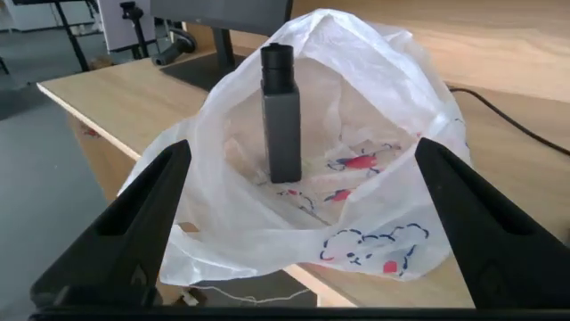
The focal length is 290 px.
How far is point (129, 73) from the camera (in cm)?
71.3
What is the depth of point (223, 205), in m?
0.253
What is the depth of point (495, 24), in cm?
47.5
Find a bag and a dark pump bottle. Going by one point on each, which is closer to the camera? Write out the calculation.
Bag: at (349, 219), depth ~ 22.0 cm
Dark pump bottle: at (281, 103), depth ~ 26.9 cm
Compare the depths: 22.0 < 26.9
Answer: bag
